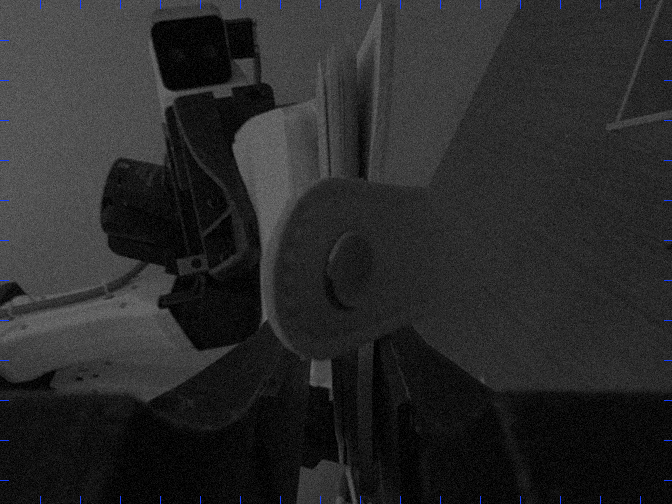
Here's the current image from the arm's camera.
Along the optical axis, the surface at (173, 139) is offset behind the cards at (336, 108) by 181 millimetres.
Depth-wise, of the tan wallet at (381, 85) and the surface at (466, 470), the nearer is the surface at (466, 470).
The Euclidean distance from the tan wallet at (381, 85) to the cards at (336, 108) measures 12 millimetres.
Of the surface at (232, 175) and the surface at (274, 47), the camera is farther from the surface at (274, 47).
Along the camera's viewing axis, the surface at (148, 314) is 411 millimetres out.
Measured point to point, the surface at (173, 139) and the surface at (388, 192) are 231 millimetres apart.
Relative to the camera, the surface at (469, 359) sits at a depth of 476 millimetres.
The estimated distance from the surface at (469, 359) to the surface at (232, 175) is 316 millimetres.
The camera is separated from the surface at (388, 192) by 91 millimetres.
